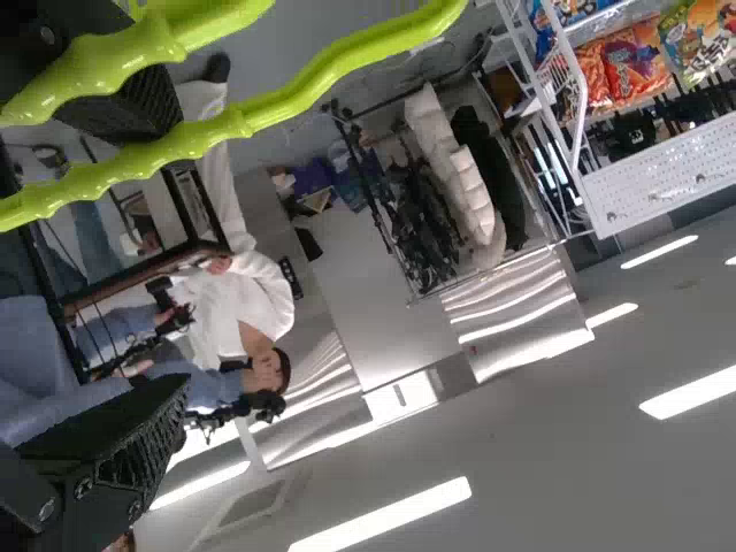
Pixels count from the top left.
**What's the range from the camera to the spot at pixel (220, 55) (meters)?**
2.152 meters from the camera.

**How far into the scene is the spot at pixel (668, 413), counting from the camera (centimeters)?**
265.4 centimeters from the camera.

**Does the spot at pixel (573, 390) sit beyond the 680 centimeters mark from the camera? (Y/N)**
N

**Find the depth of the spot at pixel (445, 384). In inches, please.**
Roughly 147.5 inches from the viewpoint.

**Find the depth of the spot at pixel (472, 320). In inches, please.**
Roughly 144.6 inches.

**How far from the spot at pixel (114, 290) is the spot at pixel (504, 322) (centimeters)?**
The distance is about 288.6 centimeters.

